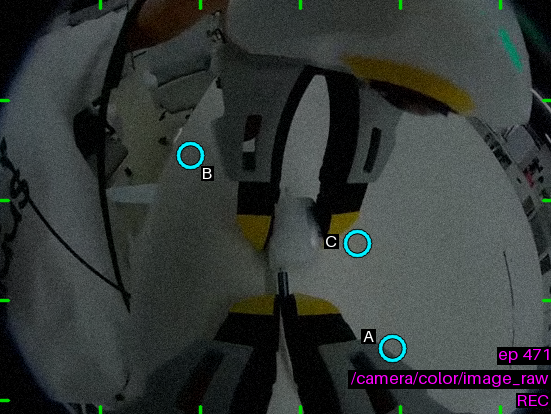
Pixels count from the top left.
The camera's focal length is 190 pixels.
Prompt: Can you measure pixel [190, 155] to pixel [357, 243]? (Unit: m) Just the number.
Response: 0.198

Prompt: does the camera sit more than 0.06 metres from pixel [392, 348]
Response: Yes

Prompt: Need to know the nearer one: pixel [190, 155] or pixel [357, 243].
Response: pixel [357, 243]

